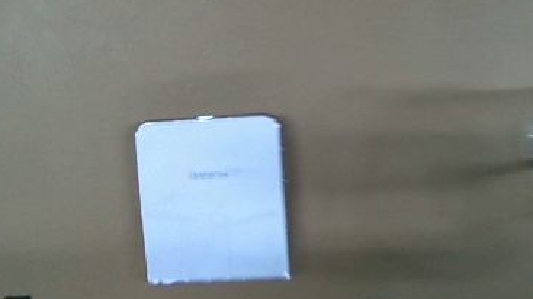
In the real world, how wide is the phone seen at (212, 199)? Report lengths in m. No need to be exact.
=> ~0.08 metres
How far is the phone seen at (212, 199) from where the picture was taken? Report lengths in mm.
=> ~297 millimetres
